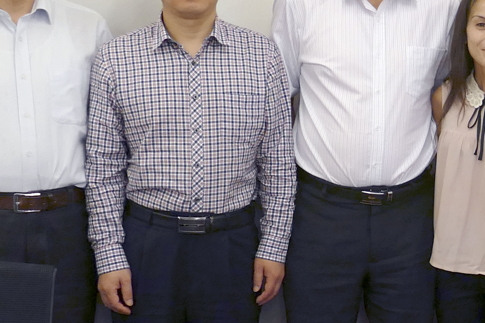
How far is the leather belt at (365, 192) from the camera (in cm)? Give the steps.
Opposite edges: (298, 180), (432, 180)
Physical size: about 33.1 cm
Apparent size = 432 - 298 = 134 px
Focal length: about 870 px
Depth = focal length * physical size / apparent size = 870 * 33.1 / 134 = 214.9 cm
